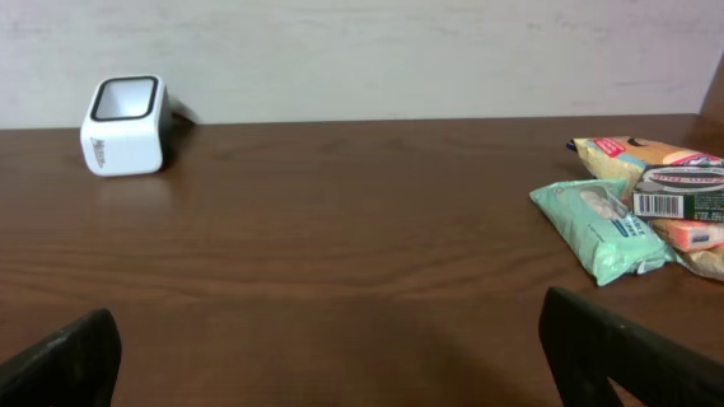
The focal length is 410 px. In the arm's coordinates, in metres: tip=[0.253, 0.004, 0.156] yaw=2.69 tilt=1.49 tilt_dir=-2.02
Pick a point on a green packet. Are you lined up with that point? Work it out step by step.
Green packet: pixel (617, 246)
Going straight down, the gripper lands: below the picture
Offset right in the picture ≈ 0.231 m
Offset up in the picture ≈ 0.192 m
Picture right, in the arm's axes = (cos(yaw), sin(yaw)) = (cos(2.69), sin(2.69)) = (-0.900, 0.436)
Picture up, in the arm's axes = (-sin(yaw), cos(yaw)) = (-0.436, -0.900)
Move = offset right * picture right + offset up * picture up = 0.231 * (-0.900, 0.436) + 0.192 * (-0.436, -0.900) = (-0.292, -0.072) m
New position = tip + move = (0.253, 0.004) + (-0.292, -0.072) = (-0.039, -0.068) m
Distance to move = sqrt((-0.292)^2 + (-0.072)^2) = 0.301 m
Lined up (within 0.02 m)? 0.301 >= 0.02, so no
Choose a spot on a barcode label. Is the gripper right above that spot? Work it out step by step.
Barcode label: pixel (650, 205)
Going straight down, the gripper lands: below the picture
Offset right in the picture ≈ 0.263 m
Offset up in the picture ≈ 0.214 m
Picture right, in the arm's axes = (cos(yaw), sin(yaw)) = (cos(2.69), sin(2.69)) = (-0.900, 0.436)
Picture up, in the arm's axes = (-sin(yaw), cos(yaw)) = (-0.436, -0.900)
Move = offset right * picture right + offset up * picture up = 0.263 * (-0.900, 0.436) + 0.214 * (-0.436, -0.900) = (-0.330, -0.078) m
New position = tip + move = (0.253, 0.004) + (-0.330, -0.078) = (-0.077, -0.074) m
Distance to move = sqrt((-0.330)^2 + (-0.078)^2) = 0.339 m
Lined up (within 0.02 m)? 0.339 >= 0.02, so no
